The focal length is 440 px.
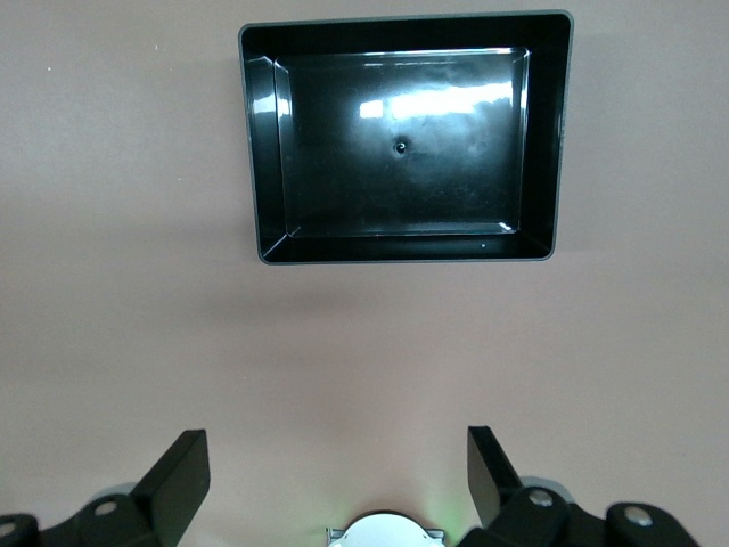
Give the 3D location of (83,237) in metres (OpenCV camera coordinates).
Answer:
(-0.385, -0.051, 0.593)

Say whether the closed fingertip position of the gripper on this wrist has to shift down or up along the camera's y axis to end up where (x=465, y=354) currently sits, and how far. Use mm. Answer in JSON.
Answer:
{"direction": "down", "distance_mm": 50}

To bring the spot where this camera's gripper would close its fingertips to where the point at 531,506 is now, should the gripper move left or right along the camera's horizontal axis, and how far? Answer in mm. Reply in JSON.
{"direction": "right", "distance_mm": 49}

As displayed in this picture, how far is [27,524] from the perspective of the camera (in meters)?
0.098

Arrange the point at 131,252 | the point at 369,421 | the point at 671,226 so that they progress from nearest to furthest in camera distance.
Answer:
1. the point at 671,226
2. the point at 131,252
3. the point at 369,421

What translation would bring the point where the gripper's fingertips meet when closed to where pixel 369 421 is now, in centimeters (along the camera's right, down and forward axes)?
(1.4, 15.3, 47.9)

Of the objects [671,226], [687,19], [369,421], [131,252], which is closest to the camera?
[687,19]

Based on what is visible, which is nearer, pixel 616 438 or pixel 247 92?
pixel 247 92

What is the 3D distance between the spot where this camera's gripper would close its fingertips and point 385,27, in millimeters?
407

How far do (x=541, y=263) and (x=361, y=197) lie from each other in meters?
0.247

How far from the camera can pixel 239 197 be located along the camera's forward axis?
56.9cm

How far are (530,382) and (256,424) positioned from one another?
40.1cm

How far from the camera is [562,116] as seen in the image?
0.446 meters

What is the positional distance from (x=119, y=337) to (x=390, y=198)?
43.6cm

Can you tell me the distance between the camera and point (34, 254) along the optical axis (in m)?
0.603

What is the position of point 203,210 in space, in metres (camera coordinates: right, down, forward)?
(-0.215, -0.085, 0.575)

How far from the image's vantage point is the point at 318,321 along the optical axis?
1.992 ft

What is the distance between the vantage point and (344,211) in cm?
56.6

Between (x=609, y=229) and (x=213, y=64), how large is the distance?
1.736 feet

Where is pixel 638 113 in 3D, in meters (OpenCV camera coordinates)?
(0.319, -0.191, 0.514)

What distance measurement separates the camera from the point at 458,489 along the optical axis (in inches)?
26.22

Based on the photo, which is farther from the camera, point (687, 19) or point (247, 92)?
point (687, 19)

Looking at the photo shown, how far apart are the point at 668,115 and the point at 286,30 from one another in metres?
0.444

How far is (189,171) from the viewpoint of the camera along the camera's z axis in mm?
563

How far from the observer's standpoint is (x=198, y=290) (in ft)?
1.986

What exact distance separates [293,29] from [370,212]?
0.224 metres

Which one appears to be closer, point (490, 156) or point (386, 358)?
point (490, 156)
